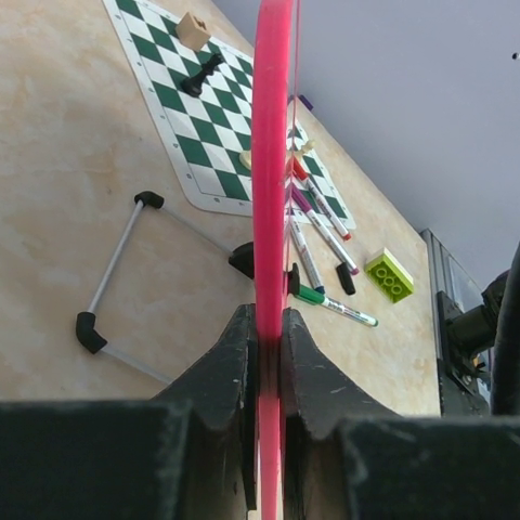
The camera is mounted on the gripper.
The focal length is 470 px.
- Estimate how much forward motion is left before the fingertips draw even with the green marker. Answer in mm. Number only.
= 197
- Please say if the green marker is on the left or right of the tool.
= right
